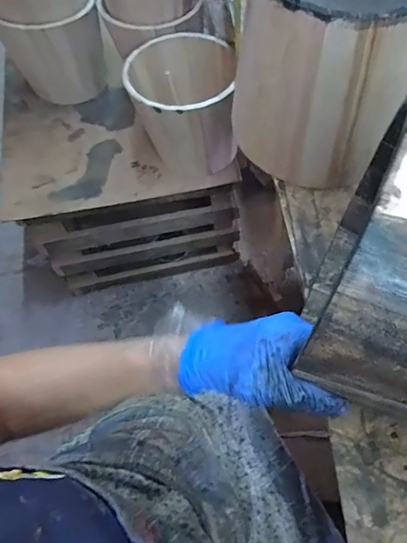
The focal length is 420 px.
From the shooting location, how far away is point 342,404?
255 millimetres

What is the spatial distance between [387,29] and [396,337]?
29.5 cm

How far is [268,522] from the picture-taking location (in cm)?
58.4

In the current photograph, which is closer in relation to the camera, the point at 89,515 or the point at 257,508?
the point at 89,515

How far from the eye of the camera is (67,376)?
334mm

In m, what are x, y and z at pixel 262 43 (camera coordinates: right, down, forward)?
(0.064, -0.222, 0.408)

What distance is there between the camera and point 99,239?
3.653ft

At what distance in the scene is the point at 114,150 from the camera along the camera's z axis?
1.018 metres

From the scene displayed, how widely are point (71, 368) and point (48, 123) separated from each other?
893mm

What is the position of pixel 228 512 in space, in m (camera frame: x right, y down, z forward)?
(0.041, 0.303, 0.535)

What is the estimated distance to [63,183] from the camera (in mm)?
990

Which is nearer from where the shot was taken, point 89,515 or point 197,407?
point 89,515

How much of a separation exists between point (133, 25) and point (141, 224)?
1.423ft

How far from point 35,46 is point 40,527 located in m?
0.986

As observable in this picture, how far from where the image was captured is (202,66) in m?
0.908

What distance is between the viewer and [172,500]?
491mm

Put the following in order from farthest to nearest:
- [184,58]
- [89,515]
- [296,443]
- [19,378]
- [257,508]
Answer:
[296,443]
[184,58]
[257,508]
[19,378]
[89,515]

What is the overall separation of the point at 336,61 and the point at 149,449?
47.2 centimetres

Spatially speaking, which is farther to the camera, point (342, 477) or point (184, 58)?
point (184, 58)

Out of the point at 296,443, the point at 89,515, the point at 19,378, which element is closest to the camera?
the point at 89,515

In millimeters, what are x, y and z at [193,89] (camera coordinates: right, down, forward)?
(-5, -394, 935)

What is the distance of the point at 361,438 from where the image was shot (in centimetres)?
36.8

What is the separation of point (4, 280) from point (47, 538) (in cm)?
119.7
